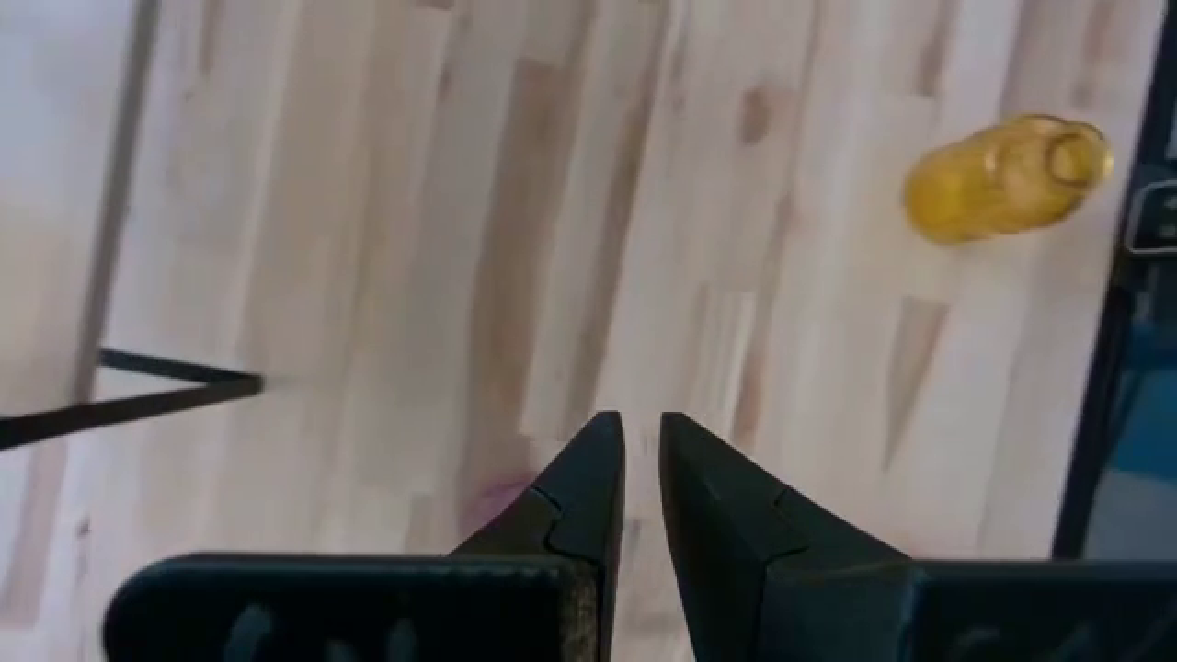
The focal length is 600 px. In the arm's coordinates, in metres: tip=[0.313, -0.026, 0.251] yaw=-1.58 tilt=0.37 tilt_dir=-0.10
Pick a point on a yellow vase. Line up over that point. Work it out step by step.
Yellow vase: at (1003, 182)
Spot straight below the gripper: (596, 373)
Offset right in the image ~ 0.206 m
Offset up in the image ~ 0.100 m
Image right, in the arm's axes = (cos(yaw), sin(yaw)) = (cos(-1.58), sin(-1.58)) = (-0.009, -1.000)
Image up, in the arm's axes = (-sin(yaw), cos(yaw)) = (1.000, -0.009)
Move = offset right * image right + offset up * image up = 0.206 * (-0.009, -1.000) + 0.100 * (1.000, -0.009) = (0.098, -0.207) m
Target = tip + move = (0.313, -0.026) + (0.098, -0.207) = (0.411, -0.233) m
Distance to move = sqrt(0.098**2 + (-0.207)**2) = 0.229 m
Lined up before the move (within 0.02 m)? 0.229 >= 0.02, so no
